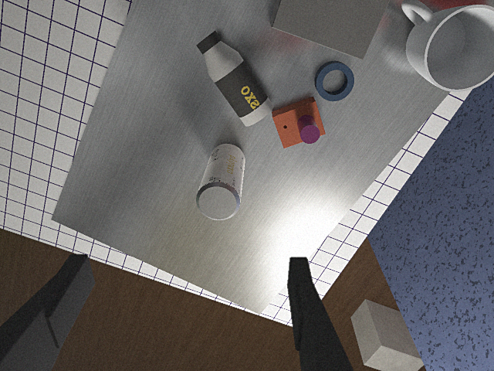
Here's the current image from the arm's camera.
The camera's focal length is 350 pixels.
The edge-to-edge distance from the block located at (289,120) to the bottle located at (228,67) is 0.4 inches.
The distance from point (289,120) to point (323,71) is 2.9 inches.
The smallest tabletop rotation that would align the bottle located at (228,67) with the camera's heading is 39 deg.
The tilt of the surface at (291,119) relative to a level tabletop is 0 deg.
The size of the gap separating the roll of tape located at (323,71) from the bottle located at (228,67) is 2.4 inches.
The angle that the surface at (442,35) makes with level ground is 0 deg.
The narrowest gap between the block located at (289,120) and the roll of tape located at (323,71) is 0.3 inches.
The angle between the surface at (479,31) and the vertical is 7 deg.
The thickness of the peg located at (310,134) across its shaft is 1.0 inches.
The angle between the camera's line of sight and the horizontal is 63 deg.
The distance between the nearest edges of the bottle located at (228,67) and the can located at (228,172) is 1.6 inches.
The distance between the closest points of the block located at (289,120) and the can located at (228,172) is 2.4 inches.
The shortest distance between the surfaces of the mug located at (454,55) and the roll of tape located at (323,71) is 2.7 inches.
